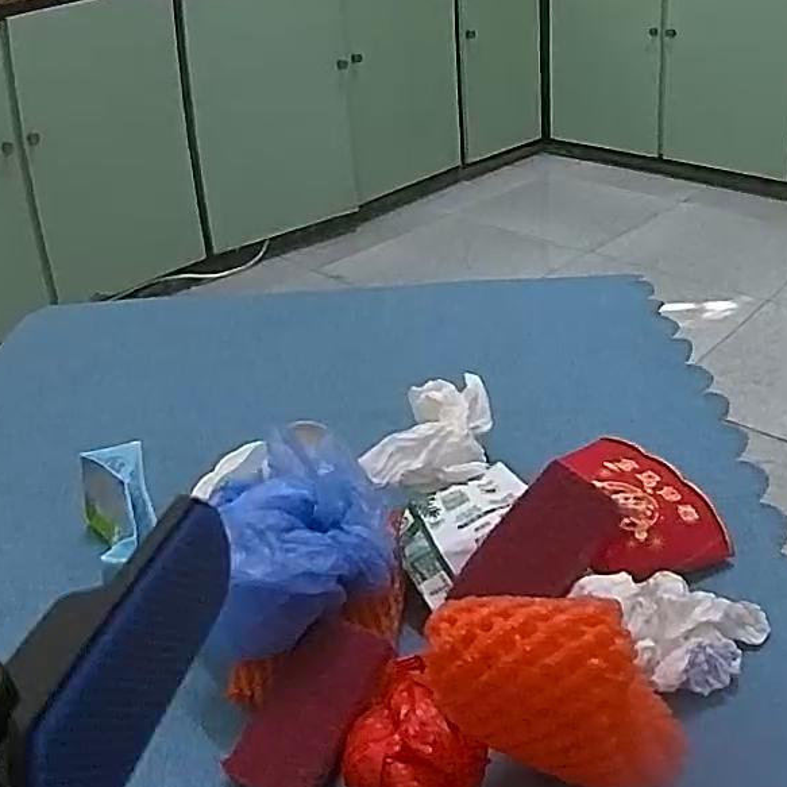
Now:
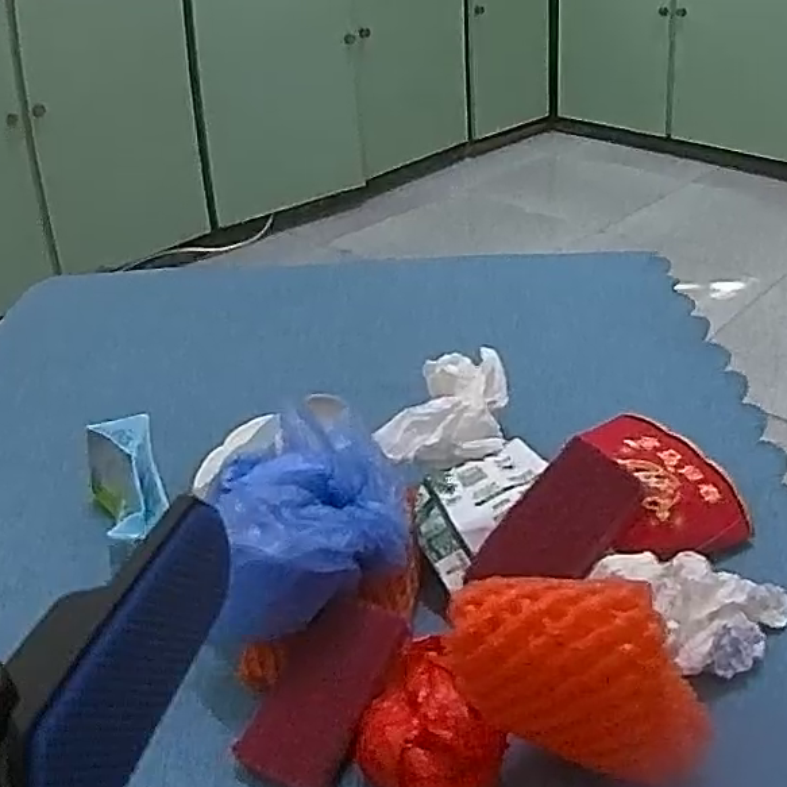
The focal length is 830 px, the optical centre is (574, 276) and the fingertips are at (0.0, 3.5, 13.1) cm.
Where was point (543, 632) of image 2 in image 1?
[514, 649]
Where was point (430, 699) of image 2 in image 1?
[411, 716]
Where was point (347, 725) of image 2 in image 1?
[332, 741]
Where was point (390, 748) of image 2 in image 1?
[372, 763]
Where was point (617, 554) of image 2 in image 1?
[594, 574]
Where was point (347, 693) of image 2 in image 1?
[332, 710]
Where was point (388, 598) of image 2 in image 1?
[371, 619]
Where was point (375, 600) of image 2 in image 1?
[359, 620]
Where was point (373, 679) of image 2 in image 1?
[357, 697]
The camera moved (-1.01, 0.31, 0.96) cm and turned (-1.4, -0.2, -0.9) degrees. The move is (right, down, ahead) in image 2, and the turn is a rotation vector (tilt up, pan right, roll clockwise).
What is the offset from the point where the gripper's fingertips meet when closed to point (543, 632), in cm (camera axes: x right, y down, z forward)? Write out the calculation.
Same point in image 1: (514, 649)
Lens distortion: too large to triangulate
Depth ≈ 22.5 cm
Right of the camera ≈ -0.9 cm
Down from the camera ≈ 10.3 cm
From the fingertips = (right, down, depth) - fingertips = (-0.9, 10.3, 22.5) - (0.0, 3.5, 13.1) = (-0.9, 6.8, 9.4) cm
Between the fingers? no
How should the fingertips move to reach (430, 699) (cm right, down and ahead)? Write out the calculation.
Same point in image 1: (411, 716)
Lens distortion: too large to triangulate
Depth ≈ 27.1 cm
Right of the camera ≈ -5.3 cm
Down from the camera ≈ 15.4 cm
From the fingertips = (right, down, depth) - fingertips = (-5.3, 15.4, 27.1) - (0.0, 3.5, 13.1) = (-5.3, 11.9, 14.0) cm
Between the fingers? no
